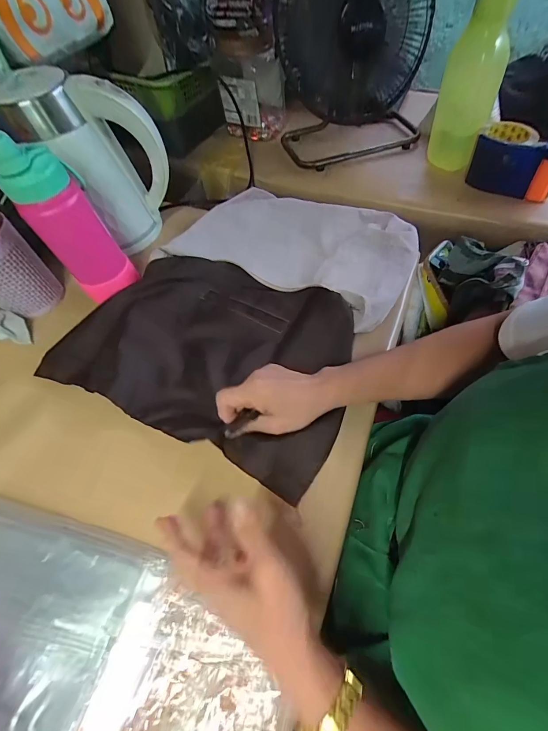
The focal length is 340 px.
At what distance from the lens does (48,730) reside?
0.899 ft

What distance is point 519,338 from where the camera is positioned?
275 mm

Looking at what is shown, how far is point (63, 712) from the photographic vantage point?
279 mm

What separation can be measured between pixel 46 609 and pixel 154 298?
356mm

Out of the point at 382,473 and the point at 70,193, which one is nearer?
the point at 382,473

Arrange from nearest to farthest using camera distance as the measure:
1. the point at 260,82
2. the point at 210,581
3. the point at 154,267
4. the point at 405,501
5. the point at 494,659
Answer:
the point at 494,659 → the point at 210,581 → the point at 405,501 → the point at 154,267 → the point at 260,82

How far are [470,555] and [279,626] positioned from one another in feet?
0.442

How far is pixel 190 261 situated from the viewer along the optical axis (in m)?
0.522

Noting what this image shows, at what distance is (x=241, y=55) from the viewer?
2.356 ft

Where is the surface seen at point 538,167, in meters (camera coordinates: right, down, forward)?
(0.470, -0.344, 0.543)

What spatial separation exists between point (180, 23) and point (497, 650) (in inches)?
41.14

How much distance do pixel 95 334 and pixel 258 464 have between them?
0.960ft

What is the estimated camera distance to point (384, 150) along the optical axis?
28.26 inches

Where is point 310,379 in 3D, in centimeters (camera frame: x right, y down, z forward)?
(4.6, 1.8, 37.6)

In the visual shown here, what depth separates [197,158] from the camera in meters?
0.790

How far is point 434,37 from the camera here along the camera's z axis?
6.106ft

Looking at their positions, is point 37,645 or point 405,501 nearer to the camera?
point 405,501

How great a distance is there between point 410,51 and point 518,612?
38.38 inches

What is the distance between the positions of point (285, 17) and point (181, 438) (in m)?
0.686

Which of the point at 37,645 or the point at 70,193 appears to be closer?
the point at 37,645

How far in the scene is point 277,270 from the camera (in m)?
0.551

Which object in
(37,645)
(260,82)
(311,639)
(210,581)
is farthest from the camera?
(260,82)

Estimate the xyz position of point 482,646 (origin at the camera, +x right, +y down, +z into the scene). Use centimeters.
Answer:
(10.5, 14.0, 15.0)
